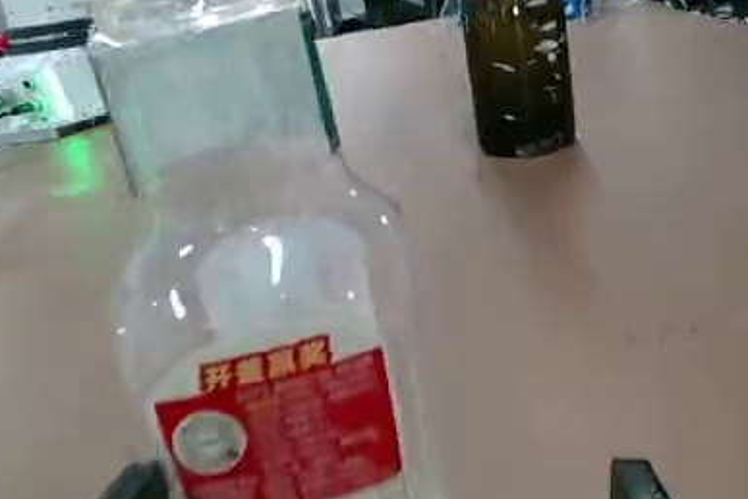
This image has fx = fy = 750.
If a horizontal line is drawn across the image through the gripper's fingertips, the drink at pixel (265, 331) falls above it.
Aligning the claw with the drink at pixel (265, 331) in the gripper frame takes 0.022 metres to the left and 0.034 metres up.
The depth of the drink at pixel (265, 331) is 0.132 metres.
